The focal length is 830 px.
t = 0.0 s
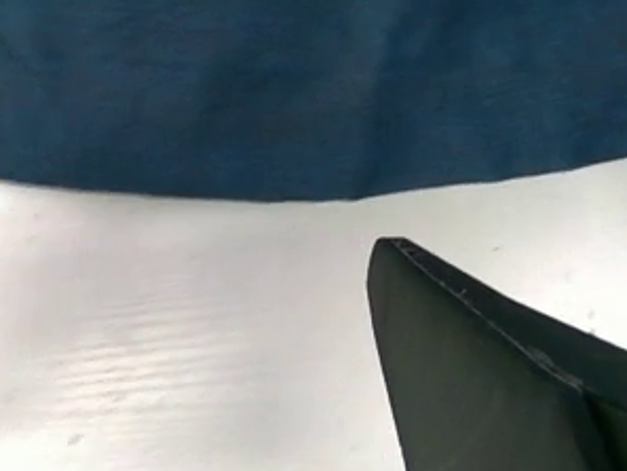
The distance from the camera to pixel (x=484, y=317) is 0.108m.
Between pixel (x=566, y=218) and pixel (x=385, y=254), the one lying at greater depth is pixel (x=566, y=218).
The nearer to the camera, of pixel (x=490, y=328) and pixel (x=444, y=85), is pixel (x=490, y=328).
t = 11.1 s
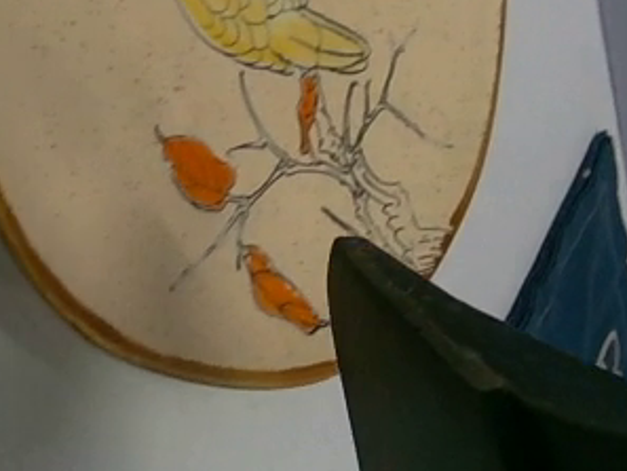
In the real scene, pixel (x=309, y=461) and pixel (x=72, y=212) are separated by 0.132m, point to point.
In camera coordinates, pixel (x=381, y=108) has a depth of 0.248m.
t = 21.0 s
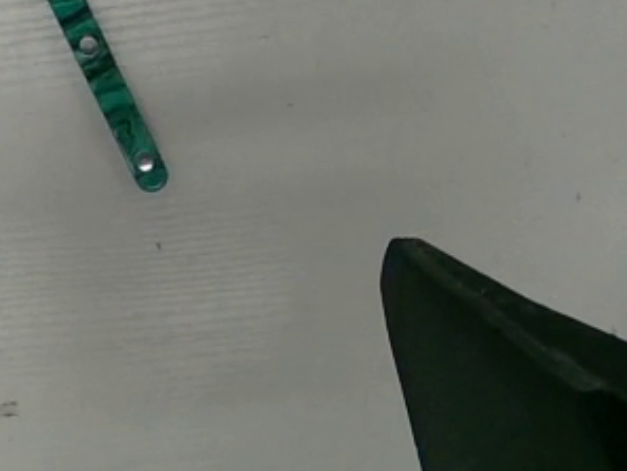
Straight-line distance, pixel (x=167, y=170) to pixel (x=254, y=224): 0.038m.
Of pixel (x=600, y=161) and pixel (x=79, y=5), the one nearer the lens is pixel (x=79, y=5).
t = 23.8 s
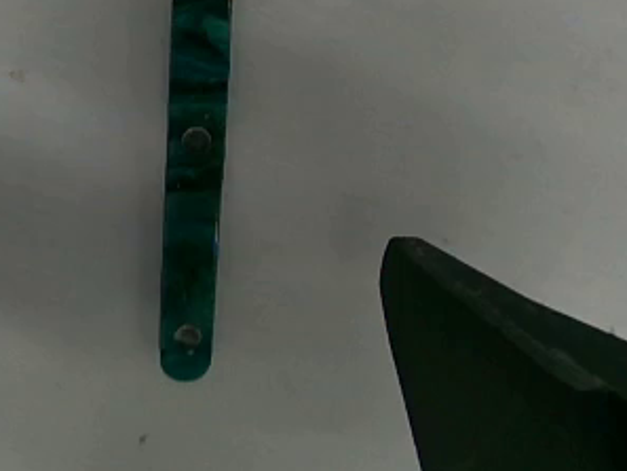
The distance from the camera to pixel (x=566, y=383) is 0.090m.
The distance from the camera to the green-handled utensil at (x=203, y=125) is 0.169m.
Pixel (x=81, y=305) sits 0.185m from the camera.
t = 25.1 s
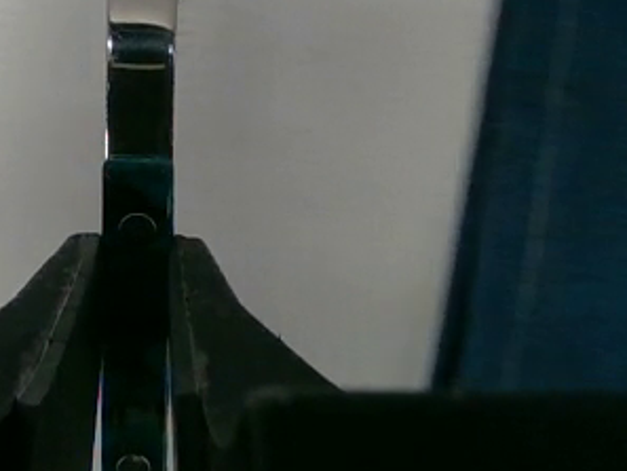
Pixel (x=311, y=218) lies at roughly 0.247m from the camera.
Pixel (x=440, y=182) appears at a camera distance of 0.256m.
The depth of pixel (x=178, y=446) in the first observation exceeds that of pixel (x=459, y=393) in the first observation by 0.162m.
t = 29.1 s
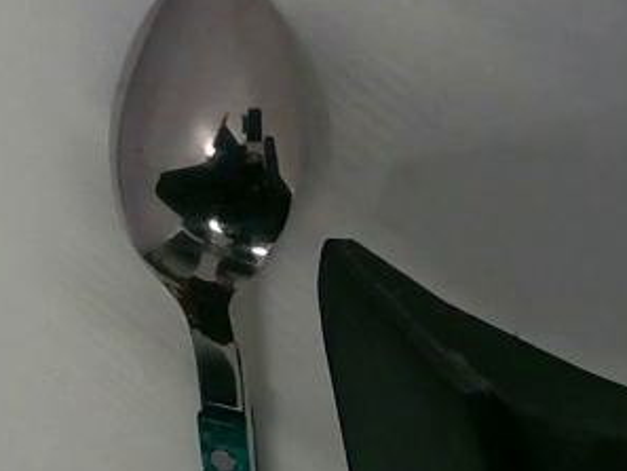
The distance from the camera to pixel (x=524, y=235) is 0.158m.
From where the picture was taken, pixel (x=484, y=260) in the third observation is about 0.333m away.
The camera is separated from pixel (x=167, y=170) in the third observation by 0.298m.
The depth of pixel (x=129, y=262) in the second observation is 0.164m.
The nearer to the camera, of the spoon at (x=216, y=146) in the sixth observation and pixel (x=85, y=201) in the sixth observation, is the spoon at (x=216, y=146) in the sixth observation.
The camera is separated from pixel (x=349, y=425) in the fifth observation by 0.035m.
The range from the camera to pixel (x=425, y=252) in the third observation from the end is 0.140m.
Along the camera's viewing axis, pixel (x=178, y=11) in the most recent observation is 0.155m out.
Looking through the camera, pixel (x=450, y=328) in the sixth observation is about 0.104m away.
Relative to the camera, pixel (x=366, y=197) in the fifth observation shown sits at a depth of 0.250m.
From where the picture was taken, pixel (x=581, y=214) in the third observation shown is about 0.338m away.
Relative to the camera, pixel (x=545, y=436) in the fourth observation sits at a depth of 0.095m.
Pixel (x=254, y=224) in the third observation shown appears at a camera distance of 0.310m.
